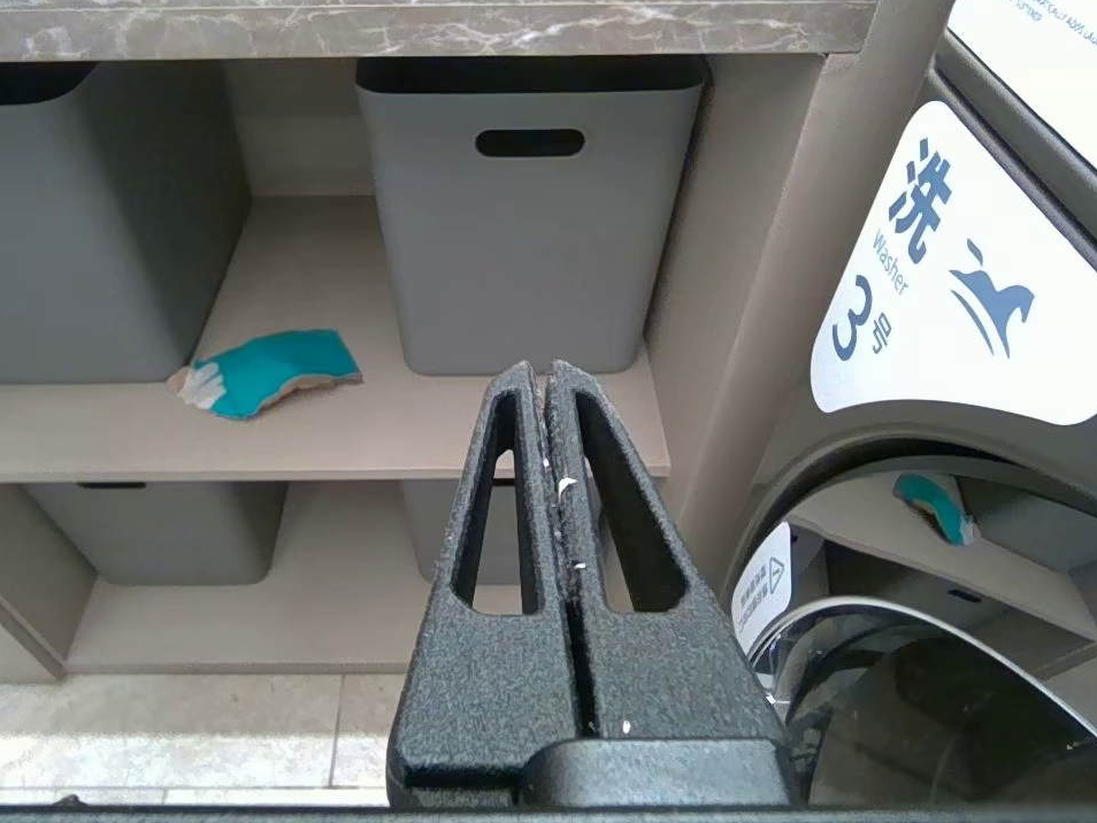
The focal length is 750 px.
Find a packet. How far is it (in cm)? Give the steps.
Location: (271, 372)
Opposite edges: (185, 402), (347, 346)
Apparent size = sqrt((347 - 185)^2 + (402 - 346)^2) = 171 px
Actual size ≈ 16.9 cm
Distance = focal length * actual size / apparent size = 750 * 16.9 / 171 = 74.1 cm
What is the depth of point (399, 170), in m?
0.565
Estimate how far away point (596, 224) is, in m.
0.601
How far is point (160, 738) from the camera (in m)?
0.952
